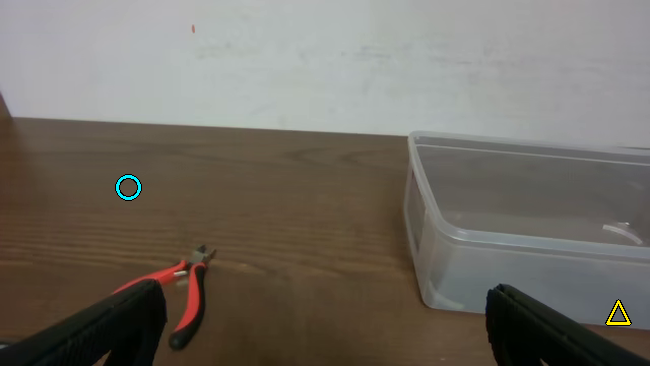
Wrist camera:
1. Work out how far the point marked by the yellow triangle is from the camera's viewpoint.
approx. 27.4 cm
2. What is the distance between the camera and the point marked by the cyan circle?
approx. 42.8 cm
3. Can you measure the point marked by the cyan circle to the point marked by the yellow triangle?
approx. 53.6 cm
